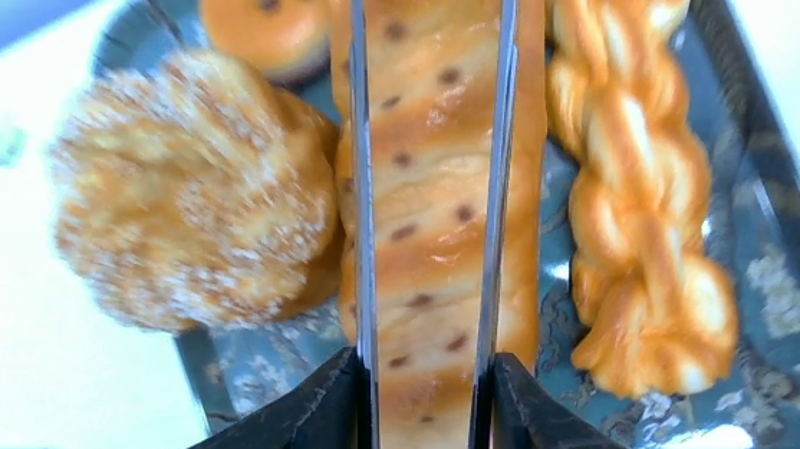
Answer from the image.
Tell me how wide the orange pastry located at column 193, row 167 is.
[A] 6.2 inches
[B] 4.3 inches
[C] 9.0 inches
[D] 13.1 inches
B
